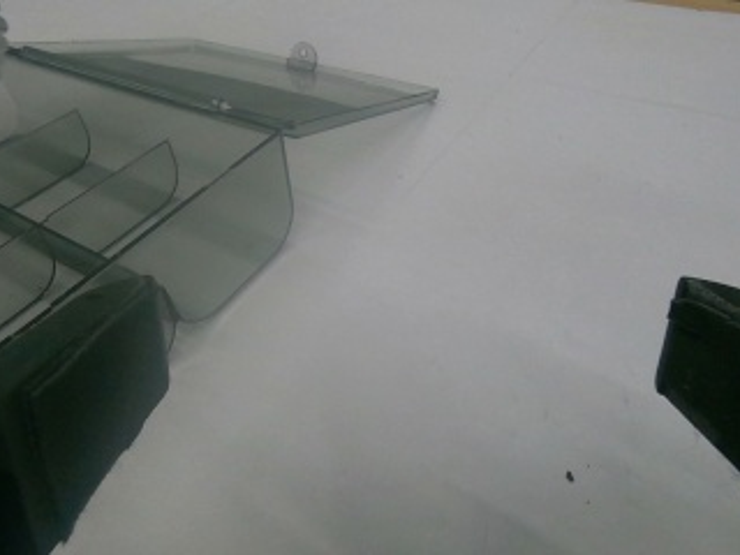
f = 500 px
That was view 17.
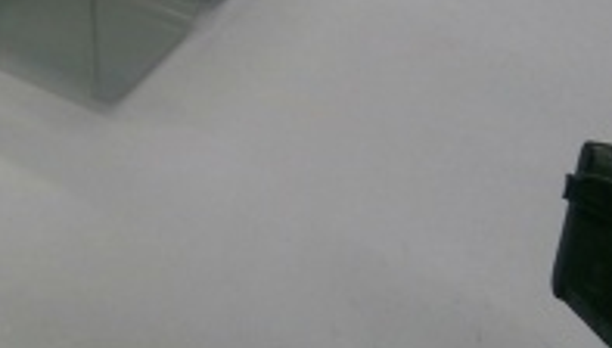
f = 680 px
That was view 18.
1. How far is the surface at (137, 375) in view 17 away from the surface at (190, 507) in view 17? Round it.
7 cm
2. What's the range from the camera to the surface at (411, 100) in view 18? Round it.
21 cm
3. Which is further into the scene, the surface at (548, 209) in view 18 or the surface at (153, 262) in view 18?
the surface at (548, 209) in view 18
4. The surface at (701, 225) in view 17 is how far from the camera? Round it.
19 cm
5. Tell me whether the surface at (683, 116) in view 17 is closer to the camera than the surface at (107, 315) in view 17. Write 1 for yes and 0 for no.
0
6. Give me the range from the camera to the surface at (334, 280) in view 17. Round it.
18 cm
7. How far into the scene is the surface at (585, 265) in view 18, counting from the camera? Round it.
9 cm
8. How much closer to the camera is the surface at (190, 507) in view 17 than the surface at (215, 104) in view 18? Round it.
7 cm
